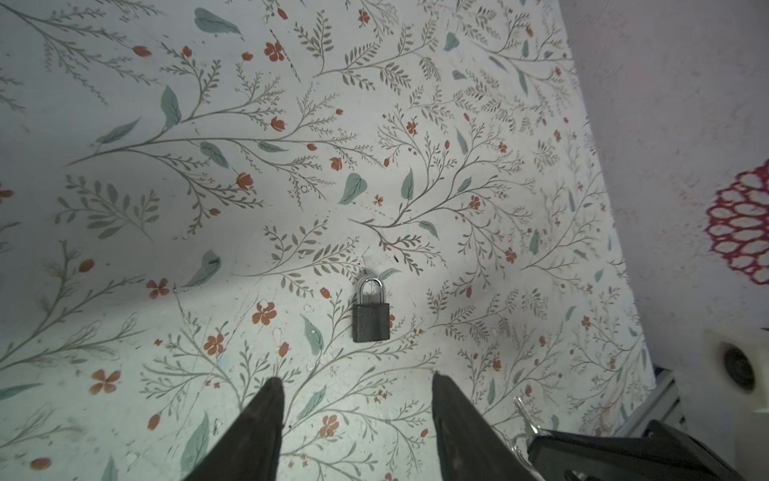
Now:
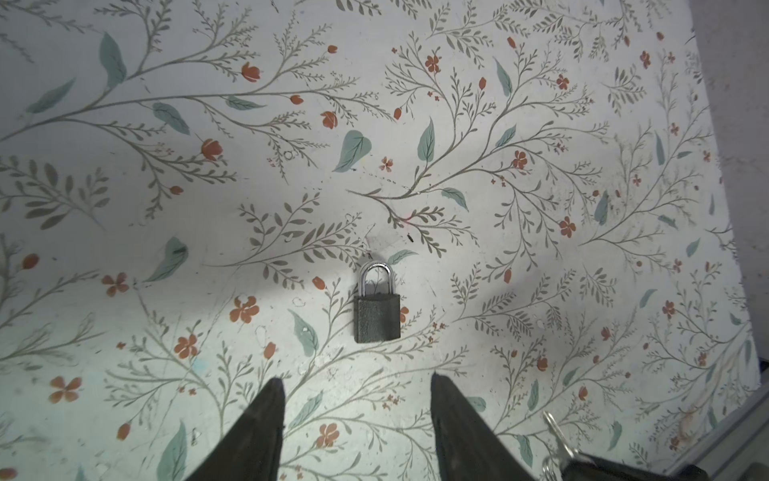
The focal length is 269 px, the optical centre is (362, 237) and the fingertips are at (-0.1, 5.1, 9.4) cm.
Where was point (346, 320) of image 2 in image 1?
[346, 325]
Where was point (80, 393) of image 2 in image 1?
[118, 385]
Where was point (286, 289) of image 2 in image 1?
[299, 297]
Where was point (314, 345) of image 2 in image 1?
[320, 345]
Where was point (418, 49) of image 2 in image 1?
[401, 116]
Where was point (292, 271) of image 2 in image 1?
[304, 282]
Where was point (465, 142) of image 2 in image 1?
[435, 186]
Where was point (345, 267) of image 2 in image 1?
[346, 280]
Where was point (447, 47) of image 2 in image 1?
[422, 117]
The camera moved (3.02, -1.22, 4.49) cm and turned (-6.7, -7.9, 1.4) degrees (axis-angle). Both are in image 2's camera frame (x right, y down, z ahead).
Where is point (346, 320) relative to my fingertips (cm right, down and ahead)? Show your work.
Same point in image 1: (346, 325)
Lens distortion: small
Corrected for the turn = (346, 325) rotated by (6.7, 7.9, -1.4) degrees = (385, 291)
Disparity in x = 385 - 346 = 39 px
Pixels from centre = 385 - 362 = 23 px
Depth = (focal length * move right - pixels from centre * move ahead) / disparity = (269 * 3.02 - 23 * 4.49) / 39 = (812.38 - 103.27) / 39 = 709.11 / 39 = 18.2 cm
Right of the camera: about -1.1 cm
Down from the camera: about 5.3 cm
Offset = (right, down, depth) - fingertips = (-1.1, 5.3, 18.2) - (-0.1, 5.1, 9.4) = (-1.0, 0.2, 8.8) cm
Would the fingertips close on that exact spot? no
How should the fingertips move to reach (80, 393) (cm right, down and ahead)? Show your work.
Same point in image 1: (118, 385)
Lens distortion: small
Corrected for the turn = (118, 385) rotated by (6.7, 7.9, -1.4) degrees = (191, 339)
Disparity in x = 191 - 80 = 111 px
Pixels from centre = 191 - 362 = -171 px
Depth = (focal length * move right - pixels from centre * move ahead) / disparity = (269 * 3.02 - (-171) * 4.49) / 111 = (812.38 - (-767.79)) / 111 = 1580.17 / 111 = 14.2 cm
Right of the camera: about -14.9 cm
Down from the camera: about 7.8 cm
Offset = (right, down, depth) - fingertips = (-14.9, 7.8, 14.2) - (-0.1, 5.1, 9.4) = (-14.8, 2.7, 4.8) cm
Would the fingertips close on that exact spot? no
